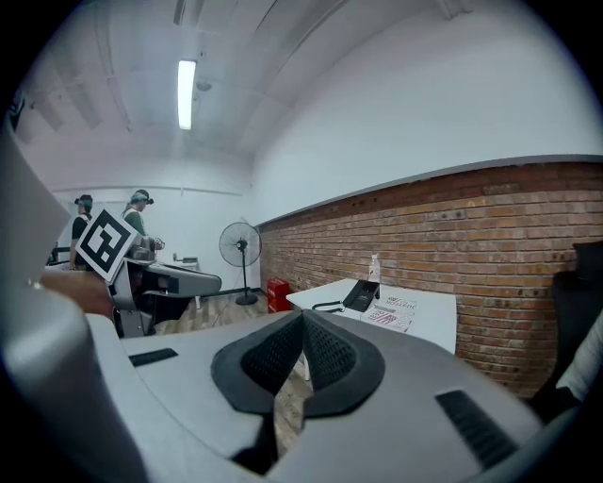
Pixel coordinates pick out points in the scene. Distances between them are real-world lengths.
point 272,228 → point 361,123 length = 1.97m
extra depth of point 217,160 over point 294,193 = 0.95m
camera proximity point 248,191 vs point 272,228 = point 272,228
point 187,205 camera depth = 2.24m
